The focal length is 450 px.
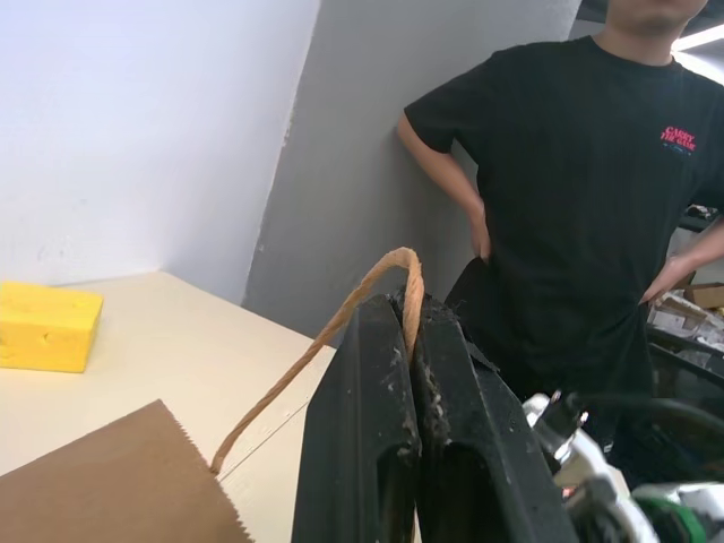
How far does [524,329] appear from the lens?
882 mm

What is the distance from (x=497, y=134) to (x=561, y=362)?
0.47 metres

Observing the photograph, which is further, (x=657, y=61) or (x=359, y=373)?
(x=657, y=61)

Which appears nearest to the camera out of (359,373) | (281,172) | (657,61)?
(359,373)

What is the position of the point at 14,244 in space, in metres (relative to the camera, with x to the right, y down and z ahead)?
(-0.464, -0.039, 0.585)

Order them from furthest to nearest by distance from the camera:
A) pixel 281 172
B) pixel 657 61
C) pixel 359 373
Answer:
1. pixel 281 172
2. pixel 657 61
3. pixel 359 373

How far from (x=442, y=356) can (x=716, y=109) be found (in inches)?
40.14

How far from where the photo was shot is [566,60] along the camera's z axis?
32.27 inches

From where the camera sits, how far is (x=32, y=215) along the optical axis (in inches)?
23.38

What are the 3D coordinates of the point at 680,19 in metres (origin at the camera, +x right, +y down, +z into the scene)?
(0.533, -0.427, 0.734)

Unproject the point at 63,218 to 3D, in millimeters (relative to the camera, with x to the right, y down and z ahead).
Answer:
(-432, -80, 637)

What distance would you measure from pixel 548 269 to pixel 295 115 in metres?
0.66

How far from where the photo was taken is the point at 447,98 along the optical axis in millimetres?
877

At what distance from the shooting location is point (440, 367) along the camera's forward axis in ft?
0.22

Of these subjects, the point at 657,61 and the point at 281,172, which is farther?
the point at 281,172

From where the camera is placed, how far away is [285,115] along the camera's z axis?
1.07 meters

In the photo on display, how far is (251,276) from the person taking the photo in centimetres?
120.9

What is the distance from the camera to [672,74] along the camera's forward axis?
2.592 ft

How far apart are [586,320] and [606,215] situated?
204mm

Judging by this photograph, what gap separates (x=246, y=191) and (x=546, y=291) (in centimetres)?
70.3

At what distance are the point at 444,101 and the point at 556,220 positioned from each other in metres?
0.32

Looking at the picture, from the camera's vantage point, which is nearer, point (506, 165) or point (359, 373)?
point (359, 373)

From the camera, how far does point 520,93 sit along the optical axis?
832mm
